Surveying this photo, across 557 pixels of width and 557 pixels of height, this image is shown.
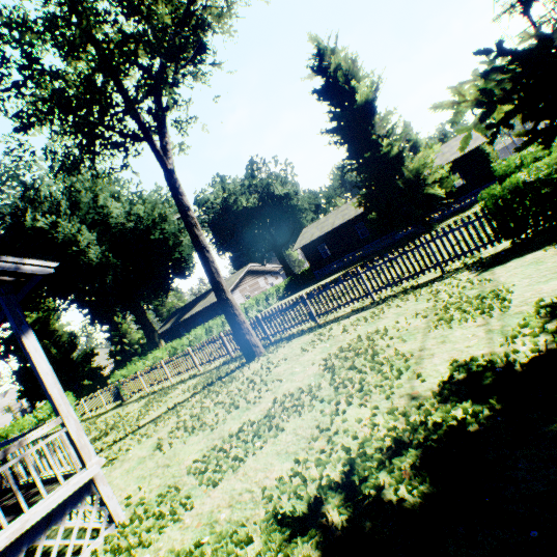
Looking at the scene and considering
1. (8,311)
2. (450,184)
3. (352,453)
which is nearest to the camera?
(352,453)

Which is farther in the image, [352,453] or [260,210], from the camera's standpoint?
[260,210]

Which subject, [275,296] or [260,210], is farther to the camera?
[260,210]

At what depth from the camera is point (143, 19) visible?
1481 cm

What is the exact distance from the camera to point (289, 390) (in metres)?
7.64

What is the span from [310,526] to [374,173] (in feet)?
101

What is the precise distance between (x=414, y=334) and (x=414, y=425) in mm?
3277

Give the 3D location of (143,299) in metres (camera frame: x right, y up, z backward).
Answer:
(-18.59, -2.85, -45.06)

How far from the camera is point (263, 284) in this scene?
145ft

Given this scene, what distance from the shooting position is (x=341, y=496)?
11.6ft

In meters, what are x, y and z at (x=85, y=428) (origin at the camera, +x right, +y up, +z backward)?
(-10.99, -8.55, -18.55)

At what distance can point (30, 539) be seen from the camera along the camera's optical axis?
460 centimetres

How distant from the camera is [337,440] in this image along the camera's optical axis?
4.69 m

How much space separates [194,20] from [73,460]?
1788 centimetres

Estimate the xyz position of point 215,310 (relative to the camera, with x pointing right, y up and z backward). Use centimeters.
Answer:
(-807, -407, -4183)

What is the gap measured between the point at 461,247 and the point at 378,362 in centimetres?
635

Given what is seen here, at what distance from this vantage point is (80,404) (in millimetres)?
23984

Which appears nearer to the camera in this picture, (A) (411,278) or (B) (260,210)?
(A) (411,278)

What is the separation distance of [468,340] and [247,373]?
7443 millimetres

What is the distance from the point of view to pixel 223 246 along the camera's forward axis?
64515 millimetres

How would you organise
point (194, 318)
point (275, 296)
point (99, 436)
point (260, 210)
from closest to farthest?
point (99, 436) < point (275, 296) < point (194, 318) < point (260, 210)

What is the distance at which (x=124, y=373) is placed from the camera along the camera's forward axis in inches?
840

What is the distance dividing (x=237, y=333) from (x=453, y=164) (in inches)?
1141
